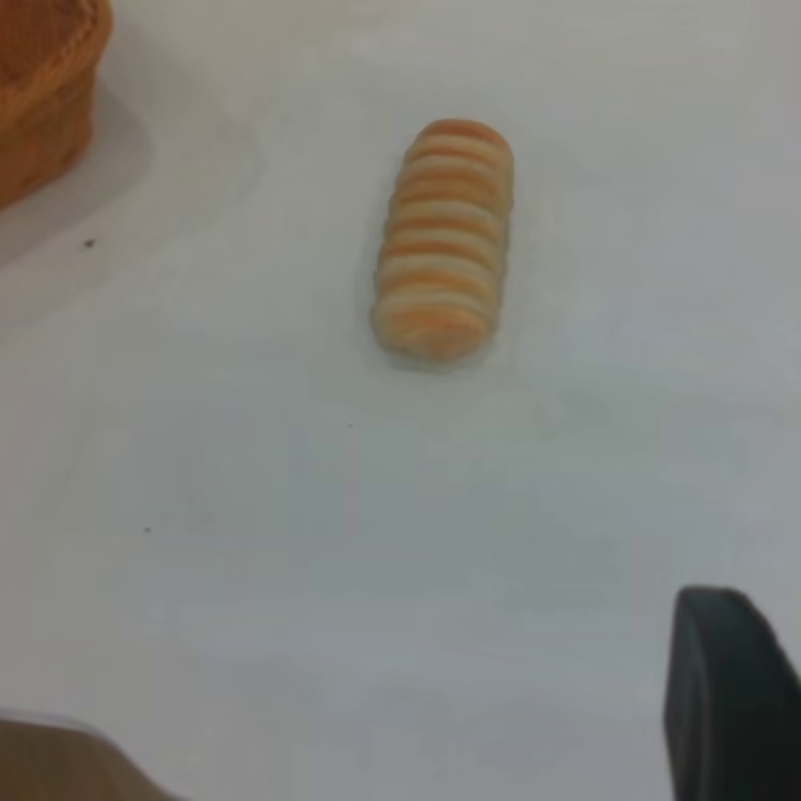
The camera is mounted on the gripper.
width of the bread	59 mm
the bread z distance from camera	476 mm
